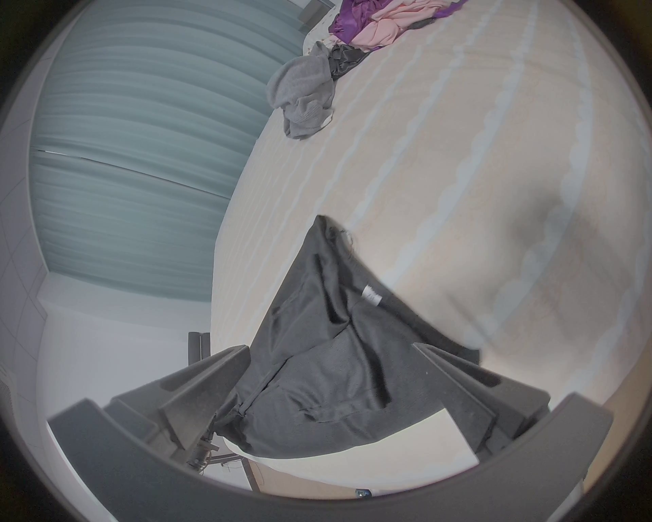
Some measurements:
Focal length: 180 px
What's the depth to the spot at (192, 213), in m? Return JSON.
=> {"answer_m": 1.374}
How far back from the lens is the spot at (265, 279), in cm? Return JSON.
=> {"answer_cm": 33.8}
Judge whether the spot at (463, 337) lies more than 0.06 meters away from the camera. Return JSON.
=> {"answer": true}
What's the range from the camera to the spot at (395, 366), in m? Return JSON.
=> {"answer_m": 0.112}
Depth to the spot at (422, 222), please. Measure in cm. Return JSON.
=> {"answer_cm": 12.9}
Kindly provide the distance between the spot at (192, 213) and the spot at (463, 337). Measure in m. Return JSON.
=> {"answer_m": 1.918}
